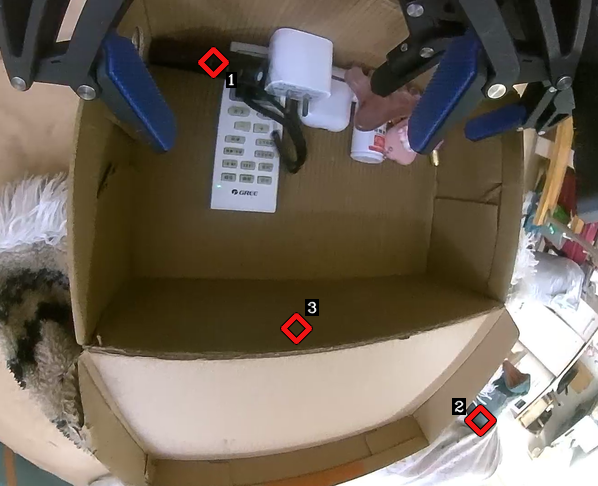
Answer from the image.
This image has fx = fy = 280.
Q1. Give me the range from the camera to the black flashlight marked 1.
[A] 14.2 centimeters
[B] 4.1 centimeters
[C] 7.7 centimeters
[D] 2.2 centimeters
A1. A

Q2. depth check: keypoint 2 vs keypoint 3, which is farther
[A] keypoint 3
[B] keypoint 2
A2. B

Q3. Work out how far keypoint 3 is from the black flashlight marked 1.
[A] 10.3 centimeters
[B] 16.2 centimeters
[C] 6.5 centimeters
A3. B

